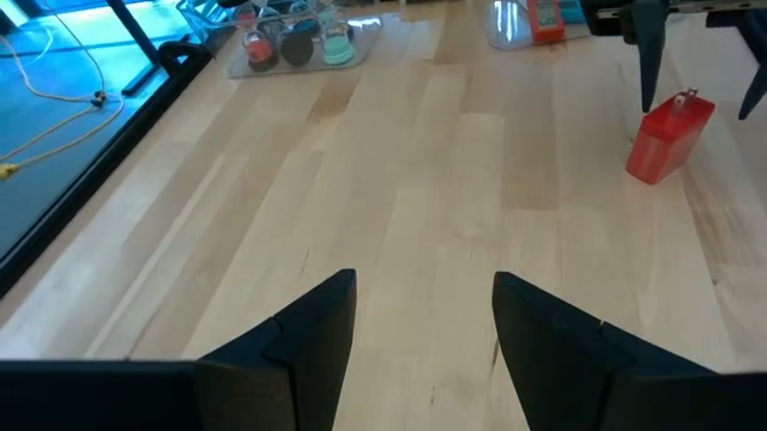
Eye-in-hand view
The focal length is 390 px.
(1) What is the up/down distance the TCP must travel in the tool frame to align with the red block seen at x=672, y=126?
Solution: up by 24 millimeters
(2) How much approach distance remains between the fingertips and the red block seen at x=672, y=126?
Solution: 190 millimeters
